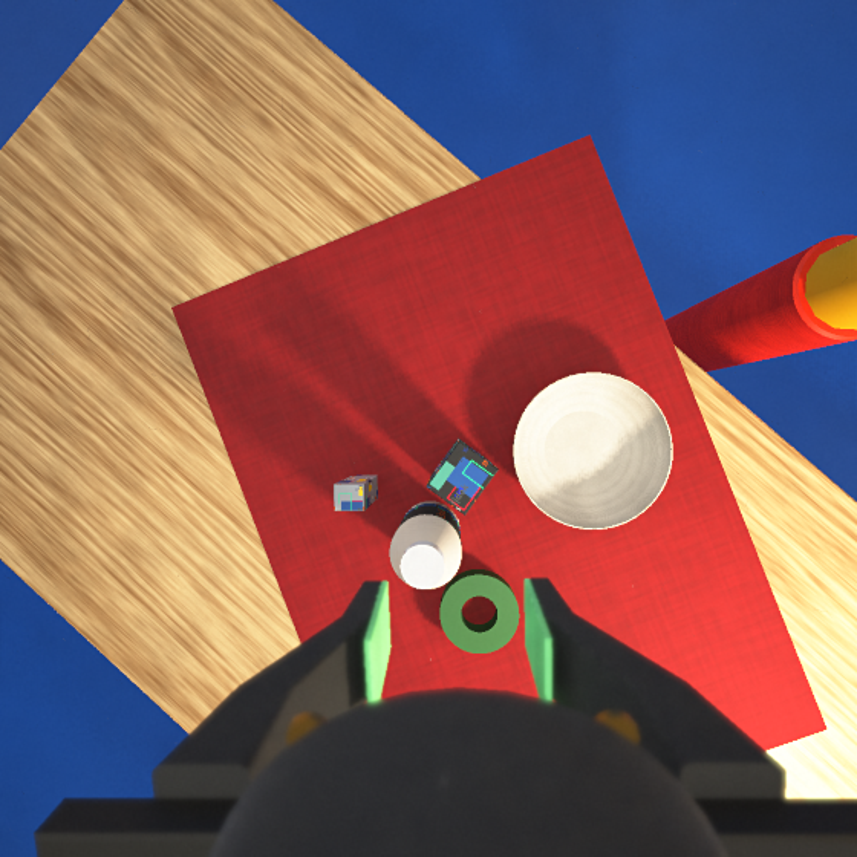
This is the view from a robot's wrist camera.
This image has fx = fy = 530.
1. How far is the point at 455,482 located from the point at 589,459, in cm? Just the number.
15
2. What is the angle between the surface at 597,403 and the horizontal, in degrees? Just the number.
27
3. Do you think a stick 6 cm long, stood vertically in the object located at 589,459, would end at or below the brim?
no
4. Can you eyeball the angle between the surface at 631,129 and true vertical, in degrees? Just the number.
90
